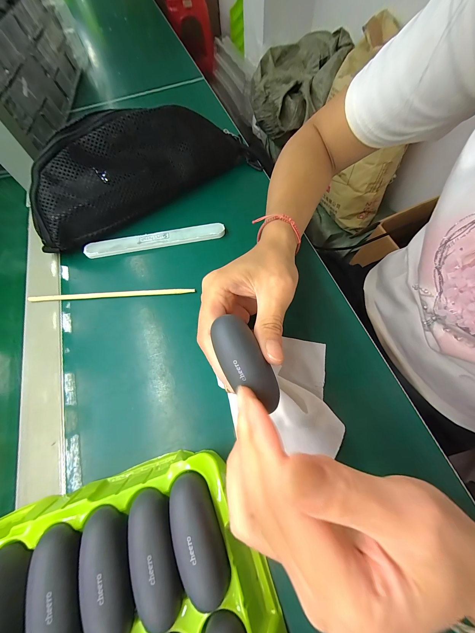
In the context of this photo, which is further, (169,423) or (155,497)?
(169,423)

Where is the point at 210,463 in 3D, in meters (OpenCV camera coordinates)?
(-0.020, 0.107, 0.170)

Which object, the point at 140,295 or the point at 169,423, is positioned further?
the point at 140,295

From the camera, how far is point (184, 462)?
169mm

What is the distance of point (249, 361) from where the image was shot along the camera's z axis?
0.14 meters

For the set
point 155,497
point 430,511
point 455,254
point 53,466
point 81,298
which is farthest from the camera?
point 81,298

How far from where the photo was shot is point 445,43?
0.17 m

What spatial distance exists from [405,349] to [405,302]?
0.218ft

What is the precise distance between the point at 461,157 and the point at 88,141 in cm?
36.1

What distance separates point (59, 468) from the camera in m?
0.20

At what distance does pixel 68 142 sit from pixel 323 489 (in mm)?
373

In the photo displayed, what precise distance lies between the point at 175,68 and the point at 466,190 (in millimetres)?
868

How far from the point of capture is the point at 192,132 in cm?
29.7

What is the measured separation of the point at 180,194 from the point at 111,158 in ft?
0.28

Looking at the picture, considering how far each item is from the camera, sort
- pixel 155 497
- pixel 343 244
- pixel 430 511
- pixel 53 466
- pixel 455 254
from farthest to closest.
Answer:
pixel 343 244 → pixel 455 254 → pixel 53 466 → pixel 155 497 → pixel 430 511

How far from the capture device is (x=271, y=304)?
16.4cm

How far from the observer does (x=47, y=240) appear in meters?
0.27

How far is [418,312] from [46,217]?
472 mm

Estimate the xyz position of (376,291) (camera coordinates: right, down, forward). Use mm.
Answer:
(233, -43, 390)

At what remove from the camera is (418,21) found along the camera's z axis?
0.18 m

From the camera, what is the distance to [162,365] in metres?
0.23

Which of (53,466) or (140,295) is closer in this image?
(53,466)

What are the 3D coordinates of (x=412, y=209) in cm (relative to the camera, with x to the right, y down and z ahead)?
(50.7, -30.9, 67.2)
